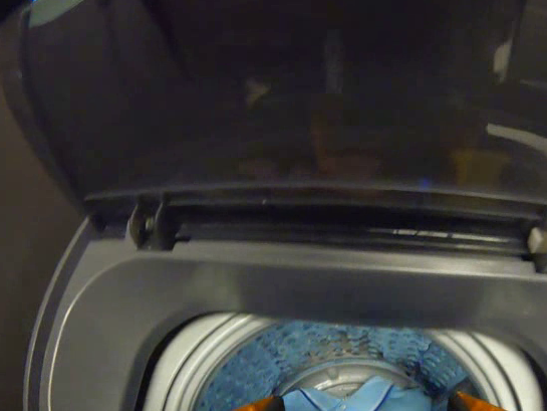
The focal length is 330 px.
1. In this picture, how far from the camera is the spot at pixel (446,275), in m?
0.121 metres.
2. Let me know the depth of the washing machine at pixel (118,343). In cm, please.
16.9 centimetres.
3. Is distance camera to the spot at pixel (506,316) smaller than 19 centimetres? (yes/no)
Yes.
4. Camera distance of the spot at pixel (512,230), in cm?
12.4 centimetres.
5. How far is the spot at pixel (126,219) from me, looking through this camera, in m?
0.187 metres.
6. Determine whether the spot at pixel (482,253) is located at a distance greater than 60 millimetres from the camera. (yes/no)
Yes.
